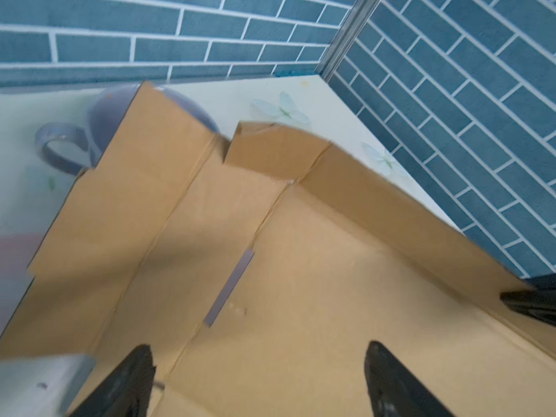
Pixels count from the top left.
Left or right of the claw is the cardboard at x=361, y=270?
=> That's right.
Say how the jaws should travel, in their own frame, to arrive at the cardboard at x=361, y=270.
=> It's 2.9 inches right, 1.7 inches down and 3.3 inches forward in the gripper's frame.
